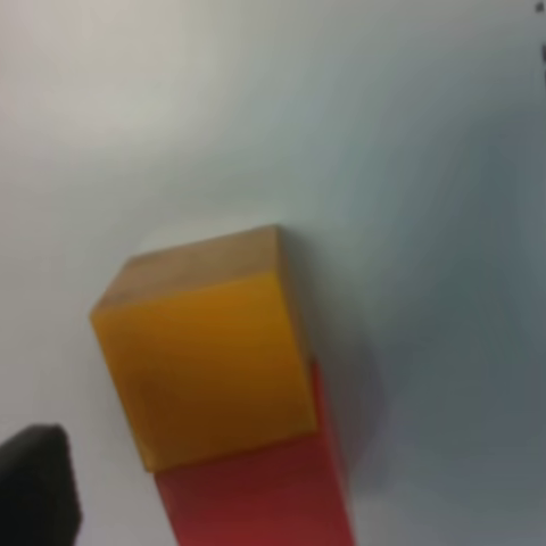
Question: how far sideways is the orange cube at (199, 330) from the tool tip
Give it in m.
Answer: Around 0.029 m left.

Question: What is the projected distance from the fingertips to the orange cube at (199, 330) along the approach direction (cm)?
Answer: It's 3.4 cm.

